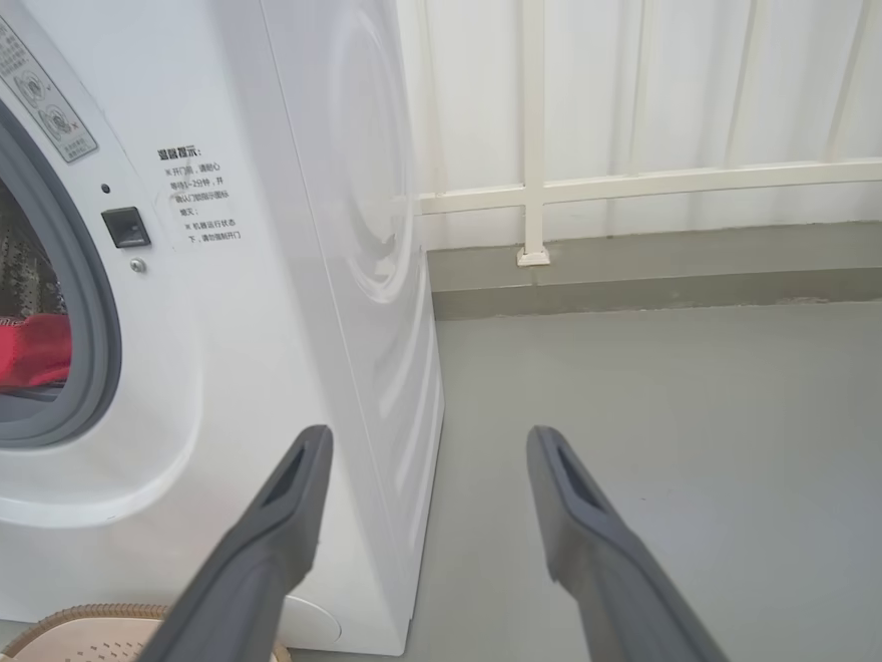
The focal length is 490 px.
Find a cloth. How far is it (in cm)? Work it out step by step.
Pixel: (10, 357)
Edge pixels: (3, 317), (8, 389)
Size in pixels = √((8 − 3)² + (389 − 317)²) = 72 px
Real size ≈ 6.6 cm
Distance = focal length × real size / size in pixels = 490 × 6.6 / 72 = 44.9 cm
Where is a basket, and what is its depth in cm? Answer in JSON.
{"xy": [77, 650], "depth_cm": 44.3}
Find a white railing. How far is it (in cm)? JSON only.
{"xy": [540, 192], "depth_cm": 95.4}
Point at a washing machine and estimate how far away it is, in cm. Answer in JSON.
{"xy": [117, 163], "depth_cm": 25.0}
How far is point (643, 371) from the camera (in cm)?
82.7
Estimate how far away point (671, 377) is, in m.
0.80
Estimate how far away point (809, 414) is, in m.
0.68
